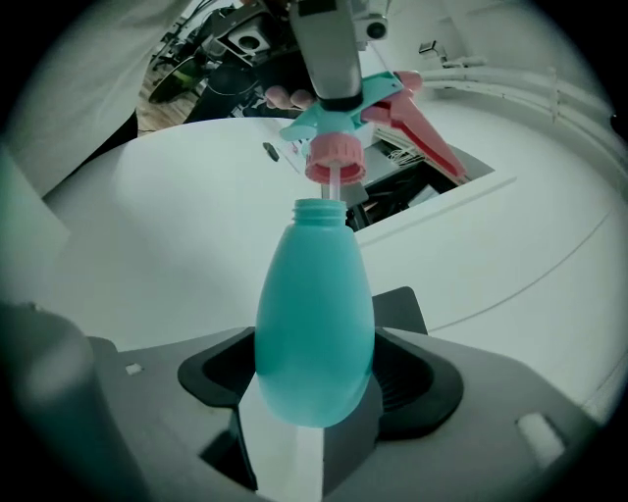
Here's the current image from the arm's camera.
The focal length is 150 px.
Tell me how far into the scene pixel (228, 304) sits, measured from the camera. It's 216 millimeters away.
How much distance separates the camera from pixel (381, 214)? The camera is 1891 millimeters from pixel (381, 214).
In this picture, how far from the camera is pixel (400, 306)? It's roughly 296 millimeters from the lens.
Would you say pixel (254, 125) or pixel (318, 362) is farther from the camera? Pixel (254, 125) is farther.
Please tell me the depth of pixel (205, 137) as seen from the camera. Estimated at 281 millimeters.
